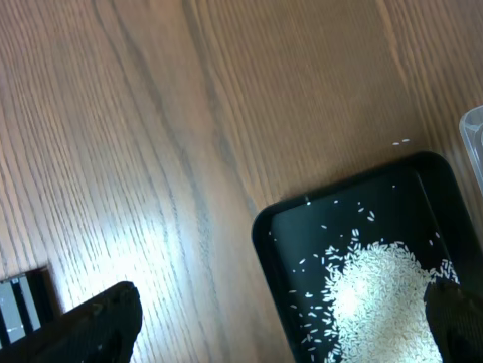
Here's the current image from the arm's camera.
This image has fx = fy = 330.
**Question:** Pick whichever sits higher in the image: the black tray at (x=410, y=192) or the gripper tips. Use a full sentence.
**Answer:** In the image, the black tray at (x=410, y=192) appears higher than the gripper tips.

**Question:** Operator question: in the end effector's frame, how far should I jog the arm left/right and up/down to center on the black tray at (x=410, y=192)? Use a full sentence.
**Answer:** In the gripper's own frame, pointing the fingers straight at the black tray at (x=410, y=192) calls for a shift of 12.8 cm to the right and 7.8 cm down.

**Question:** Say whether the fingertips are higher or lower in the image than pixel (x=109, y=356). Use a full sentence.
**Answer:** In the image, the fingertips appear higher than pixel (x=109, y=356).

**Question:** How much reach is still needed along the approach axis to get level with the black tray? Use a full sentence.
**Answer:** The fingertips would draw even with the black tray after a forward move of 21.5 cm.

